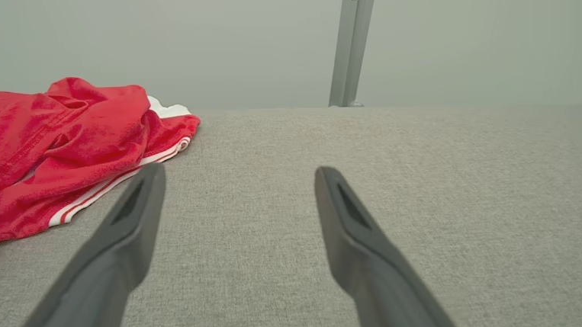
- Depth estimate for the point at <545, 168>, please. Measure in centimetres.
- 40.0 centimetres from the camera.
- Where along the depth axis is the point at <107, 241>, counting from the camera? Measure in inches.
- Around 2.8 inches.
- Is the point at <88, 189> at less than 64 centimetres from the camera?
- yes
